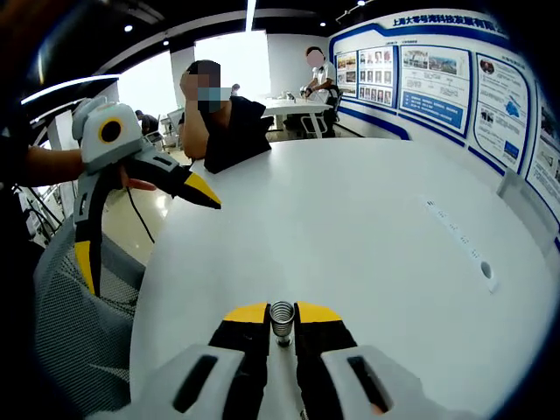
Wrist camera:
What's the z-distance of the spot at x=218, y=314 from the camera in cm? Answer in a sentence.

It's roughly 19.0cm from the lens.

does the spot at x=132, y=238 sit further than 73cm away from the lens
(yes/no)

yes

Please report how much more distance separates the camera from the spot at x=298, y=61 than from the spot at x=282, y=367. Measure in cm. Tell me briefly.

by 298.6cm

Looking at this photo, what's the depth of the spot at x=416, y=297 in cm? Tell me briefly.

18.1cm.

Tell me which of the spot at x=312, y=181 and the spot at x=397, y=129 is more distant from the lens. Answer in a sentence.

My answer is the spot at x=397, y=129.

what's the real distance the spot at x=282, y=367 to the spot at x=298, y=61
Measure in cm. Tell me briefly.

Roughly 478.3cm in a straight line.

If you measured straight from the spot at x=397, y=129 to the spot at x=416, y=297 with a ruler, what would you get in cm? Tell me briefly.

Approximately 283.9cm.

